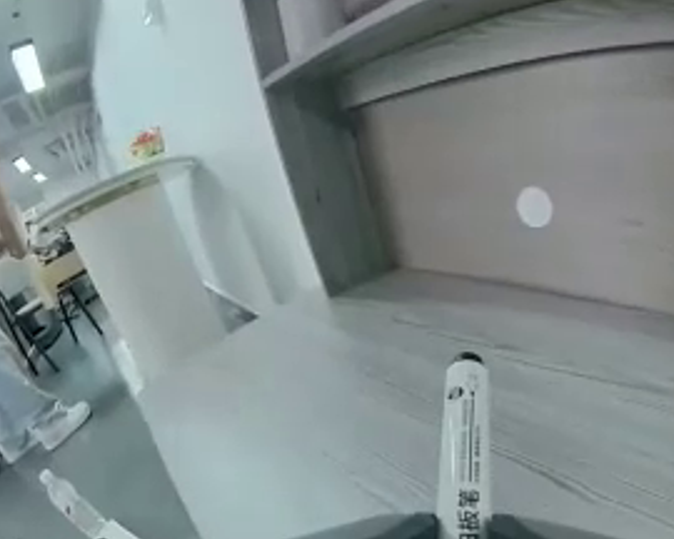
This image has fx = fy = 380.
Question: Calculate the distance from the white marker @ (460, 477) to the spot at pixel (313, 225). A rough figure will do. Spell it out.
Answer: five hundred twenty-four millimetres

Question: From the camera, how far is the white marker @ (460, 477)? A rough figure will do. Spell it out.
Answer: one hundred three millimetres

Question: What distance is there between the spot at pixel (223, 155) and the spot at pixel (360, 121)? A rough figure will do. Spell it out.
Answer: seven hundred forty-three millimetres

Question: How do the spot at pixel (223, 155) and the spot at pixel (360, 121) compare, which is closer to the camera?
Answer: the spot at pixel (360, 121)

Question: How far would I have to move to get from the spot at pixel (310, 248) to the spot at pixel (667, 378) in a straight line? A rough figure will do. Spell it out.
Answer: five hundred nine millimetres

